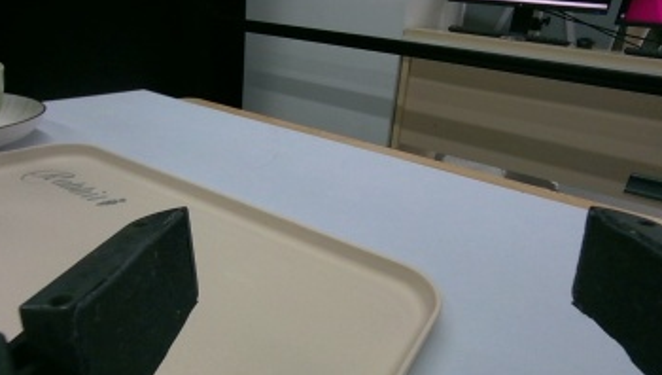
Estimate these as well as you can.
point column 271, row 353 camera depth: 19.2cm
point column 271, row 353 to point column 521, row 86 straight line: 130.4cm
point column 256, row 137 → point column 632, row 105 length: 114.0cm
